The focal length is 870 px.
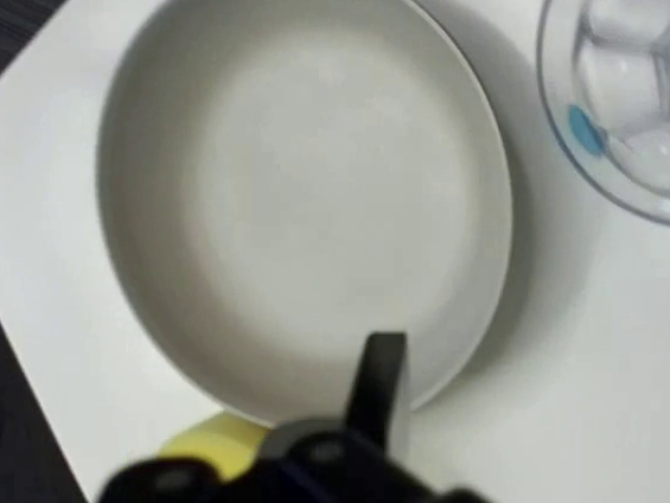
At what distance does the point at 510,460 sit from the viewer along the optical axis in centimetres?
43.2

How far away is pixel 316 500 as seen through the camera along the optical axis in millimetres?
108

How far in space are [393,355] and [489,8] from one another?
28.8cm

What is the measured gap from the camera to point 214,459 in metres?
0.434

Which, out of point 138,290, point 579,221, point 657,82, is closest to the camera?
point 657,82

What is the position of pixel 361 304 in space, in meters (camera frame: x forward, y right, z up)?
(0.453, 0.014, -0.027)

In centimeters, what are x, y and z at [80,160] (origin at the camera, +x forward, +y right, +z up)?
(53.4, -14.3, 5.2)

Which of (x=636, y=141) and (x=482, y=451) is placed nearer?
(x=636, y=141)

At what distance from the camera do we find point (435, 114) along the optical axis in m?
0.413

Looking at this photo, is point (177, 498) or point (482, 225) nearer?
point (177, 498)

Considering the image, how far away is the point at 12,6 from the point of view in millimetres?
1578

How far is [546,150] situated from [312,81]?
124 mm

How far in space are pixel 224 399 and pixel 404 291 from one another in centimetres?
10.6

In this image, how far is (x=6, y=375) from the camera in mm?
1782

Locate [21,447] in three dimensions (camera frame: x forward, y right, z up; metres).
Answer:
(1.806, -0.594, -0.382)

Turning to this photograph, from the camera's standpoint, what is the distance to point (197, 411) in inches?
20.80

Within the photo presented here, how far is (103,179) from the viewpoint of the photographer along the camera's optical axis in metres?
0.468

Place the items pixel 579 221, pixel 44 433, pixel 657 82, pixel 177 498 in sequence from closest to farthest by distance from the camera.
pixel 177 498 → pixel 657 82 → pixel 579 221 → pixel 44 433

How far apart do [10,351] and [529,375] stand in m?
1.521

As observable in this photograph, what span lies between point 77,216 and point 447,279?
238 mm

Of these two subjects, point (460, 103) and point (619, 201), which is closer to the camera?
point (619, 201)

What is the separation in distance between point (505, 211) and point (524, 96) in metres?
0.062

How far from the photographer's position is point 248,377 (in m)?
0.464
